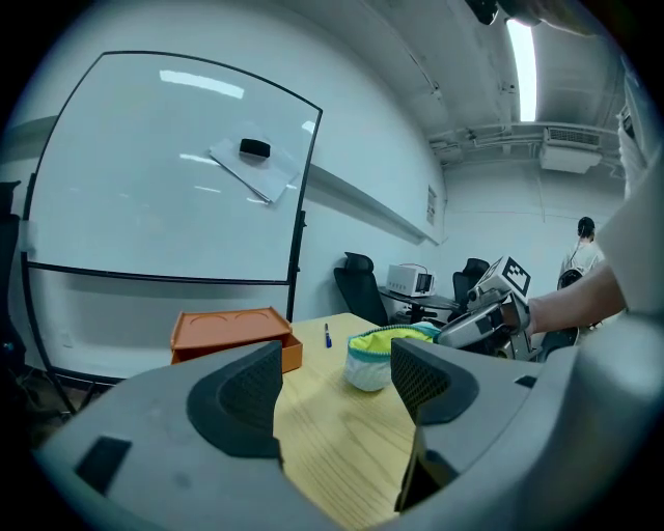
The distance from the camera to pixel [409, 269] is 123cm.
The extra depth of pixel [473, 259] over pixel [261, 200] is 89cm.
The image puts pixel [320, 199] at a depth of 104cm.
The nearer to the camera, of pixel [250, 238] and pixel [455, 195], is pixel [250, 238].
Pixel [437, 212] is at a depth of 225cm.
Between pixel [320, 199] and pixel [437, 212], the distance is 221cm.
